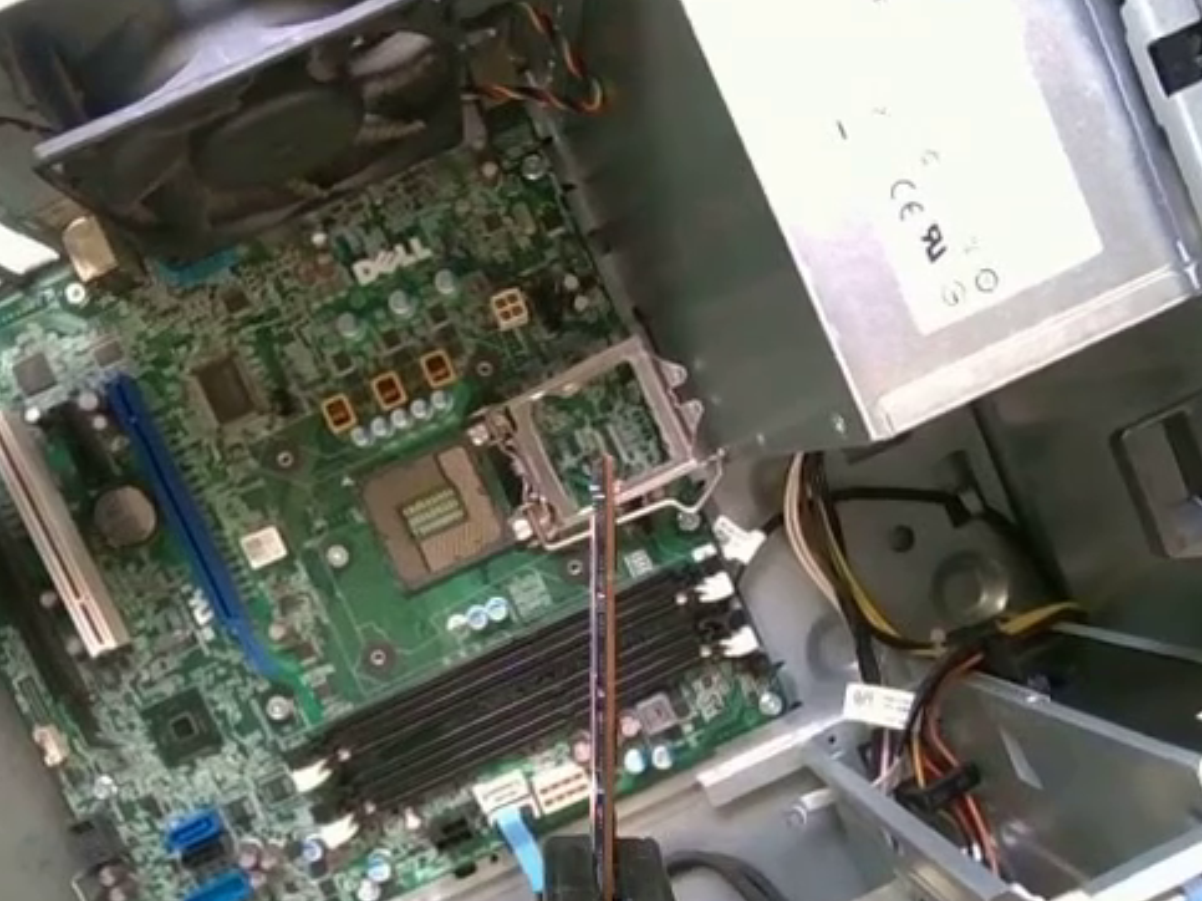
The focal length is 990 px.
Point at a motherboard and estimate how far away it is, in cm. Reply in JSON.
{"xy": [247, 499], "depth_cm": 33.8}
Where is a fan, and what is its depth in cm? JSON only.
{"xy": [230, 93], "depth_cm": 20.4}
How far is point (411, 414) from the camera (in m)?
0.34
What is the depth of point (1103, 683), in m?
0.27
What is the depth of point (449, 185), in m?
0.34
